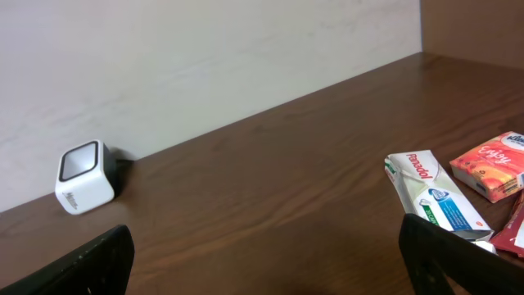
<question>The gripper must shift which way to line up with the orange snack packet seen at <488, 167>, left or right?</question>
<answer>right</answer>
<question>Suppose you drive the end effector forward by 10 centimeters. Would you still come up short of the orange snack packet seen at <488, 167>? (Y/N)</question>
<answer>Y</answer>
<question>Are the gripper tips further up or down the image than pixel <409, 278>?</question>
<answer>up</answer>
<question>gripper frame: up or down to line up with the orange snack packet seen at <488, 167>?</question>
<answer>down</answer>
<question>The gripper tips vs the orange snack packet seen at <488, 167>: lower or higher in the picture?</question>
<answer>lower</answer>
